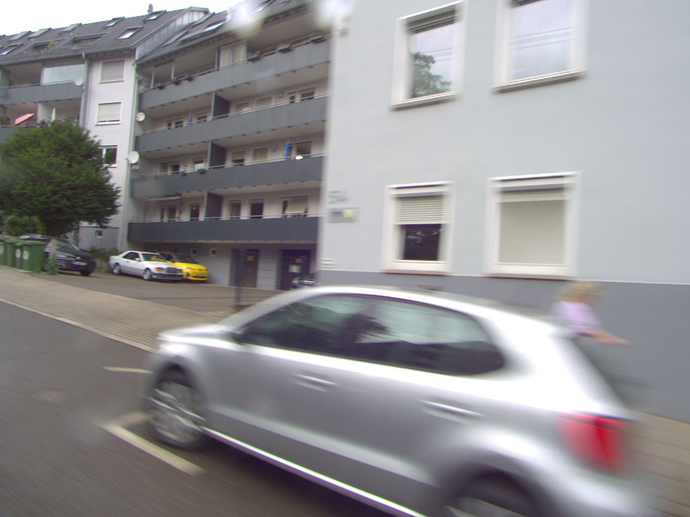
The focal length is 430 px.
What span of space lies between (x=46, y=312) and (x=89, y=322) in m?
1.41

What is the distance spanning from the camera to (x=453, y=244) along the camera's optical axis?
6976mm

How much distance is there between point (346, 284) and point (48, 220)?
65.8ft

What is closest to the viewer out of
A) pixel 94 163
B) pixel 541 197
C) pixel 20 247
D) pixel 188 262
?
pixel 541 197

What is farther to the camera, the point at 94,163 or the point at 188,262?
the point at 188,262

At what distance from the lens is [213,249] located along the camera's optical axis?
25.5 meters

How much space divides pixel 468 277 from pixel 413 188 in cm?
181

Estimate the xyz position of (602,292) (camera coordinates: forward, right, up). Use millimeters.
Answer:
(5777, 3526, -446)

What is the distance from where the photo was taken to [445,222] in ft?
23.7

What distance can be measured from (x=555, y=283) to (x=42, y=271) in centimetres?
1667

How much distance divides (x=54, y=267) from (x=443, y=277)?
14895mm

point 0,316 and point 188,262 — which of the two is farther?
point 188,262

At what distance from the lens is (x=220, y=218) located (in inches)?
914

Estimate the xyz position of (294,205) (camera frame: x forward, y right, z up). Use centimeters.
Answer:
(2243, -264, 268)

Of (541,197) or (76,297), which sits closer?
(541,197)

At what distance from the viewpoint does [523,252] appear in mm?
11070

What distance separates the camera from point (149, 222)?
2902 centimetres

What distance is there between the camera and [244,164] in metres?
22.7

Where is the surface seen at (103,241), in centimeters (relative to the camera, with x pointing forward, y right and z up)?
(2786, -1567, 104)

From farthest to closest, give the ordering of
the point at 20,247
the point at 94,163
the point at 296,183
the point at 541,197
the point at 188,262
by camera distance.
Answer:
the point at 188,262, the point at 94,163, the point at 296,183, the point at 20,247, the point at 541,197

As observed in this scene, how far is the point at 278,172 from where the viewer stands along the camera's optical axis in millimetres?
21316

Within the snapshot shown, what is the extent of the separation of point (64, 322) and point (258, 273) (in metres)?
15.9

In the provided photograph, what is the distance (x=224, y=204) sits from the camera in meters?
25.2
